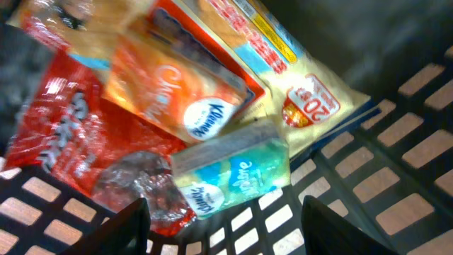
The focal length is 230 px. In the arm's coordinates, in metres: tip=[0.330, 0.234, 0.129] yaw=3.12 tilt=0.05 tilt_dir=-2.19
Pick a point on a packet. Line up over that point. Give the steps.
Packet: at (230, 169)
Spot straight below the gripper: (224, 153)
Offset right in the image ≈ 0.004 m
Offset up in the image ≈ -0.008 m
Image right, in the arm's axes = (cos(yaw), sin(yaw)) = (cos(3.12), sin(3.12)) = (-1.000, 0.022)
Image up, in the arm's axes = (-sin(yaw), cos(yaw)) = (-0.022, -1.000)
Move = offset right · image right + offset up · image up = 0.004 · (-1.000, 0.022) + (-0.008) · (-0.022, -1.000) = (-0.004, 0.008) m
Goal = tip + move = (0.330, 0.234) + (-0.004, 0.008) = (0.326, 0.242) m
Length of the move = √((-0.004)² + 0.008²) = 0.009 m
Lined up already (within 0.02 m)? 0.009 < 0.02, so yes
